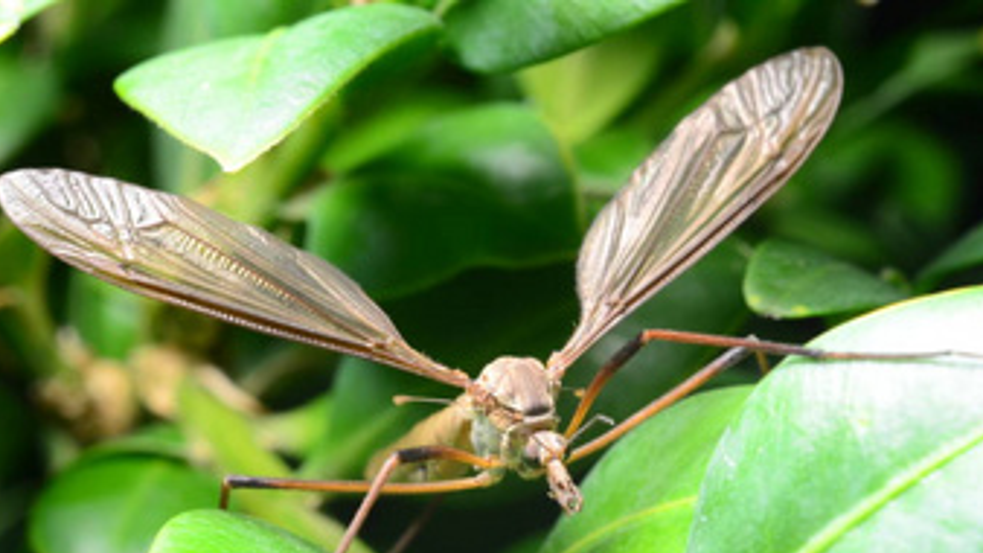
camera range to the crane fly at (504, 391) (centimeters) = 8.7
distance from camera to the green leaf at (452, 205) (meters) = 0.089
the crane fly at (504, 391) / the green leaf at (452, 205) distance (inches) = 0.3
